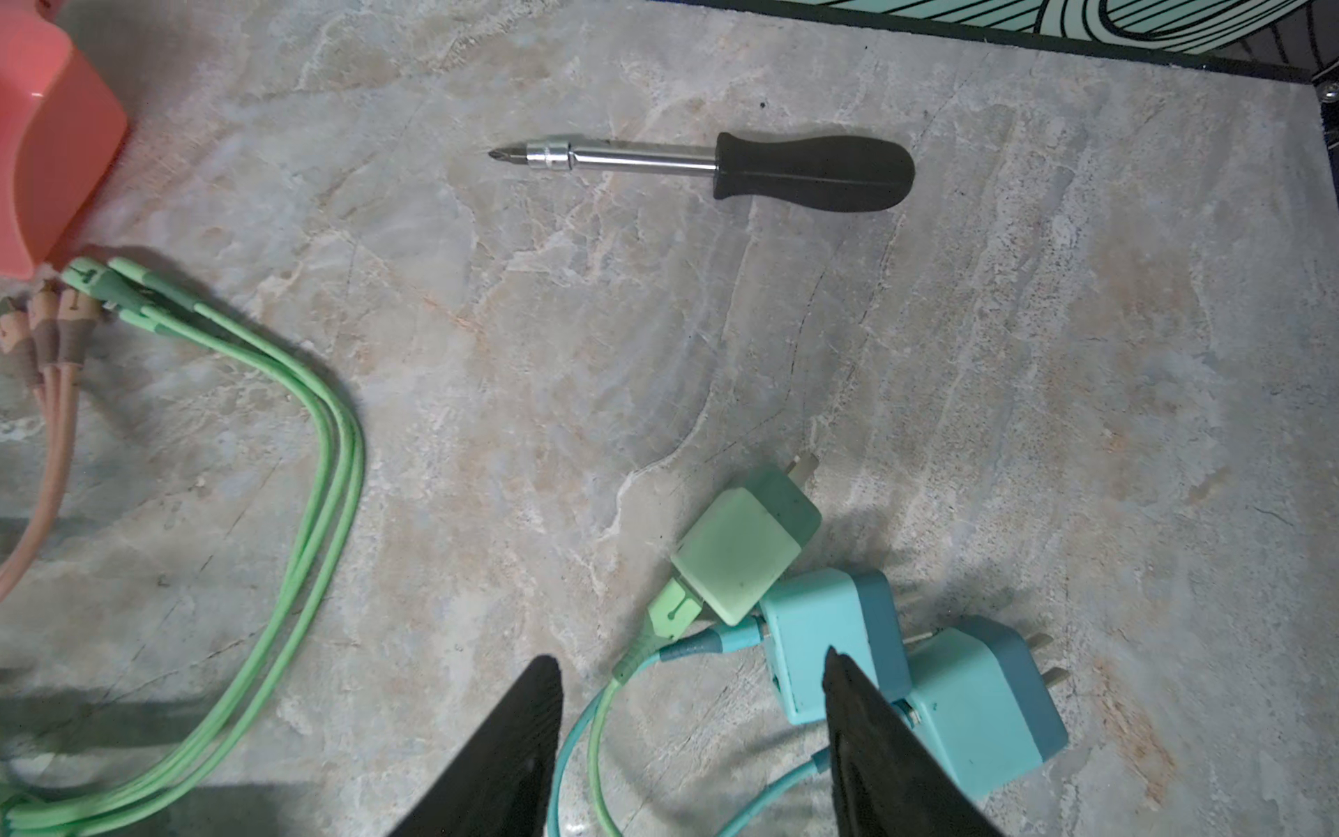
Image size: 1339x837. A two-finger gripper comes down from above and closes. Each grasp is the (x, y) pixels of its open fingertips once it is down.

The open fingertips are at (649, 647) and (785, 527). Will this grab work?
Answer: No

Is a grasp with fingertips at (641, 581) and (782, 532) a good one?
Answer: No

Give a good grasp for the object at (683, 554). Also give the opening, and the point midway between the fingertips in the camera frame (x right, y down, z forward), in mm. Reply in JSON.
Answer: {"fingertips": [[684, 481], [782, 585]], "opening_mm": 51, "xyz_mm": [17, 42, 176]}

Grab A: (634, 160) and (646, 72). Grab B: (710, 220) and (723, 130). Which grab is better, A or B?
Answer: B

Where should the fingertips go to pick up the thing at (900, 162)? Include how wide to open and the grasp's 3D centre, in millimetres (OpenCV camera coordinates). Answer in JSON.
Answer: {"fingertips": [[707, 134], [750, 226]], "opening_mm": 45, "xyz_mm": [18, -95, 206]}

